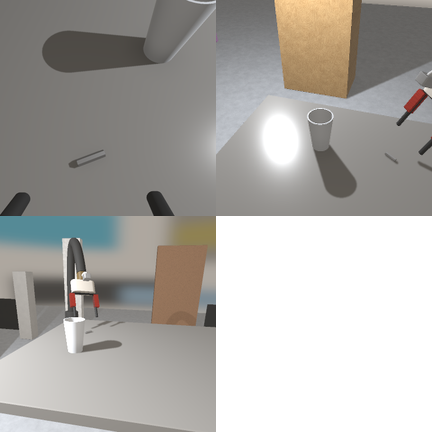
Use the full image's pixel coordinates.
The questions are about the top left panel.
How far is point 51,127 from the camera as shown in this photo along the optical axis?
236 millimetres

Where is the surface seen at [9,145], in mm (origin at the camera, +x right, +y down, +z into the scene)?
(-119, 46, 220)

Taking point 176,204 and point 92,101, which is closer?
point 176,204

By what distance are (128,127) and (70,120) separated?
7.7cm

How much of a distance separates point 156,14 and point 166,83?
9.7 centimetres

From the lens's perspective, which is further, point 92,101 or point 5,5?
point 5,5

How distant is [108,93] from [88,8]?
169 millimetres

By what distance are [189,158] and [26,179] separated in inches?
7.81

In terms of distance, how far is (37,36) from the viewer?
0.291 m

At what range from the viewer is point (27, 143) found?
22.4 centimetres

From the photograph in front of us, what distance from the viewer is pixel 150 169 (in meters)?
0.230

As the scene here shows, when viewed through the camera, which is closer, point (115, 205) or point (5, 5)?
point (115, 205)

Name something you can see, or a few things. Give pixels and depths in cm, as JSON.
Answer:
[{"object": "cup", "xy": [174, 26], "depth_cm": 22.4}]

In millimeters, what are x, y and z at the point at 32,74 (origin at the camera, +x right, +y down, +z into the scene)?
(-109, -47, 262)

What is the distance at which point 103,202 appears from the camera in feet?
0.686

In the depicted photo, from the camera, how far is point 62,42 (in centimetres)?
29.1

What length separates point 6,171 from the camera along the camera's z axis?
209mm

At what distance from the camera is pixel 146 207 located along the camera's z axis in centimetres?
21.3
